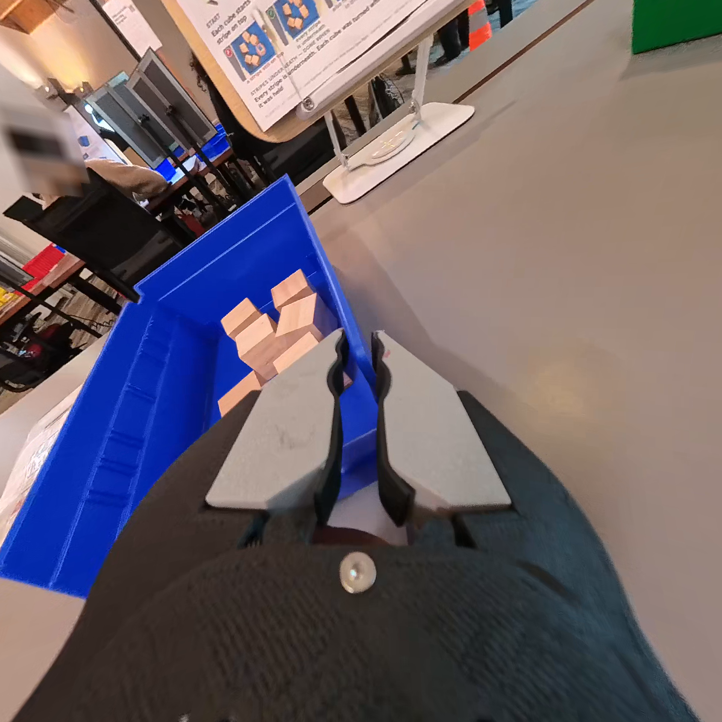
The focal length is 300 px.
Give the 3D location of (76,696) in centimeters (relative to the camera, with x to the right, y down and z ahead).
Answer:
(-3.6, 4.2, 3.8)

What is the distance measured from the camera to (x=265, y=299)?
378 millimetres

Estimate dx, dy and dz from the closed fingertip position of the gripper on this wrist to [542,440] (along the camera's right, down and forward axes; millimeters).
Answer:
(97, 57, 9)

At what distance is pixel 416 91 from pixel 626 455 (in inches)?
21.42

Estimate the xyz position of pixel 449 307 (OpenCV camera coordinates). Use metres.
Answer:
(0.071, -0.043, 0.245)

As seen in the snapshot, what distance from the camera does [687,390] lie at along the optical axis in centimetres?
14.5

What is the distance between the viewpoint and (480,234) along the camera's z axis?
277 mm

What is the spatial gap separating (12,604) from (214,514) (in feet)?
1.429

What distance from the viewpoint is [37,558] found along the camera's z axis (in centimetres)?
16.1

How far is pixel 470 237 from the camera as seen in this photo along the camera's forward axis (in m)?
0.280

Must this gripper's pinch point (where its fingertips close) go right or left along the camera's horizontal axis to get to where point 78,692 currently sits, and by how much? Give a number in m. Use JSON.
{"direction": "left", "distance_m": 0.036}

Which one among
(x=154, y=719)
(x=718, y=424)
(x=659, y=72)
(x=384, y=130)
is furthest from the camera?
(x=384, y=130)

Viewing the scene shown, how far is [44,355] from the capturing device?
80.27 inches

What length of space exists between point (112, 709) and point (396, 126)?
0.668 meters

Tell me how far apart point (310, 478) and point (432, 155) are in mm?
470

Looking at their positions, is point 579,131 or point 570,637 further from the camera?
point 579,131

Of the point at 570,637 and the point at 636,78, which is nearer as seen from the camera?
the point at 570,637

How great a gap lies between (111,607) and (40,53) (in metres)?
8.096

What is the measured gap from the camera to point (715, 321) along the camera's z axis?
155 millimetres

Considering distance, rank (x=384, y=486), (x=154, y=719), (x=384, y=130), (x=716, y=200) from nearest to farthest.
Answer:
(x=154, y=719), (x=384, y=486), (x=716, y=200), (x=384, y=130)

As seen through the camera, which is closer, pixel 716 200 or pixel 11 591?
pixel 716 200

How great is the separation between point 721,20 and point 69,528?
648 mm

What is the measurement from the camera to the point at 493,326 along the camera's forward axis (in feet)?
0.705

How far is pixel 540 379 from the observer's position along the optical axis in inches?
7.07

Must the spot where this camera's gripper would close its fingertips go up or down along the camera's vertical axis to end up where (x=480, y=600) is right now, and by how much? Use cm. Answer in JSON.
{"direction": "down", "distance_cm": 5.1}

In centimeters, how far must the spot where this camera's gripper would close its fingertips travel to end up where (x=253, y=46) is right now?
37.3

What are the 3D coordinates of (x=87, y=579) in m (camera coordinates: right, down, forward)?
(-0.154, 0.123, 0.170)
